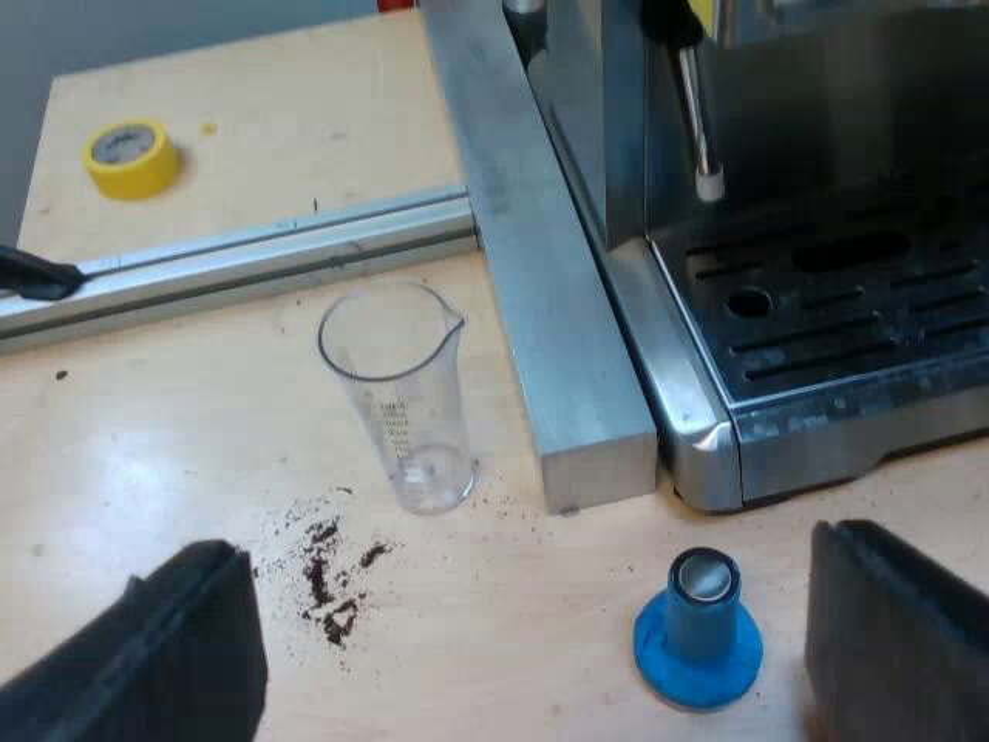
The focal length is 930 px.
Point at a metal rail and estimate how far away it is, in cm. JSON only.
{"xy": [541, 311], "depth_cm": 43.8}
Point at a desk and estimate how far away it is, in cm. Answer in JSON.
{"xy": [187, 447], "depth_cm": 47.2}
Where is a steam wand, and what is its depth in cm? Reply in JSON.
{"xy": [697, 125], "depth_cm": 40.7}
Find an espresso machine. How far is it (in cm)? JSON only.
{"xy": [620, 125], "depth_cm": 40.9}
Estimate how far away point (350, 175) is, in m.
0.592
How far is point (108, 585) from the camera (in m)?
0.429
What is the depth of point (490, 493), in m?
0.438
